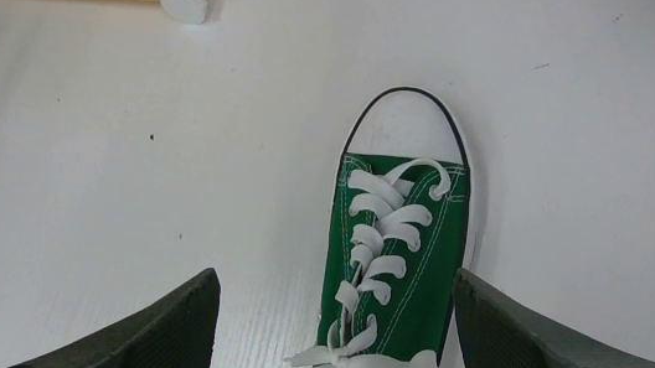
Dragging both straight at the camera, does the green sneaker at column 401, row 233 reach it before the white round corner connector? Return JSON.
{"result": "yes"}

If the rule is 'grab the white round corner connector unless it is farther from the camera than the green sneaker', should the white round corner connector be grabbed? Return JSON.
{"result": "no"}

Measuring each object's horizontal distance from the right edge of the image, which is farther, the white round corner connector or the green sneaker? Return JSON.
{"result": "the white round corner connector"}

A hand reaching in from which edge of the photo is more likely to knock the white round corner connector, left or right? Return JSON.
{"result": "left"}

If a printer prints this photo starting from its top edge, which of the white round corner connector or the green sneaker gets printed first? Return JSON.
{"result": "the white round corner connector"}

